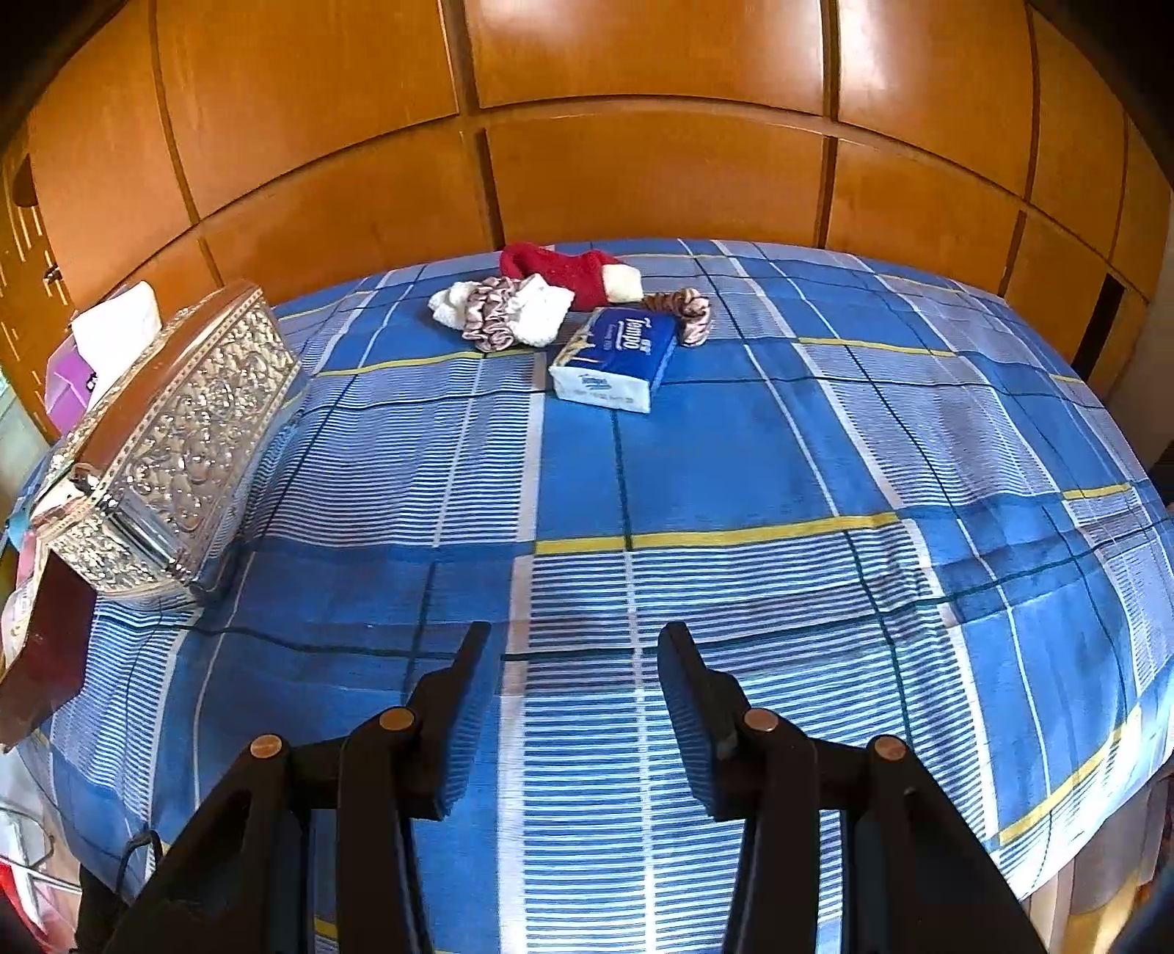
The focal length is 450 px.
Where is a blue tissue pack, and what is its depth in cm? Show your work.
Position in the image: (613, 362)
Endpoints: (563, 347), (666, 365)
Apparent span = √((666 − 563)² + (365 − 347)²) = 105 px
Physical span ≈ 5.6 cm
Depth = focal length × physical span ÷ apparent span = 450 × 5.6 ÷ 105 = 24.0 cm
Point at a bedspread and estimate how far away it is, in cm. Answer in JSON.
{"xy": [890, 518], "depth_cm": 17.4}
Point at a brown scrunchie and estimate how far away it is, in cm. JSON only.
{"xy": [687, 306], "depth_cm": 23.7}
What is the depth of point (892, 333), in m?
0.282
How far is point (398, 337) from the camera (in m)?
0.306
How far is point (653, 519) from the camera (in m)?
0.187
